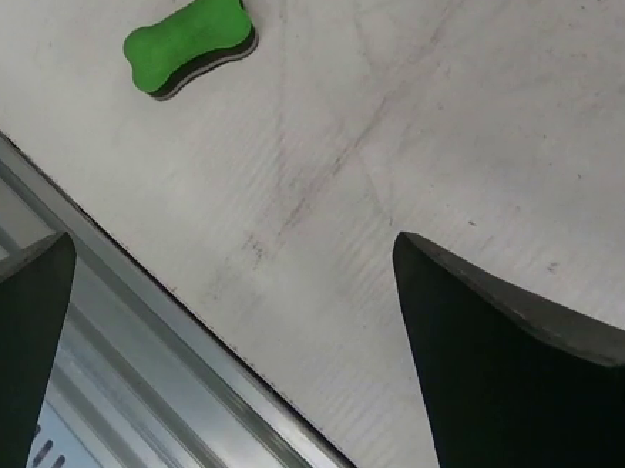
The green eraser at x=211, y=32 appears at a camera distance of 0.293 m.
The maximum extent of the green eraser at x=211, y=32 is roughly 0.069 m.
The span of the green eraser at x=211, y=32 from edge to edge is 0.035 m.
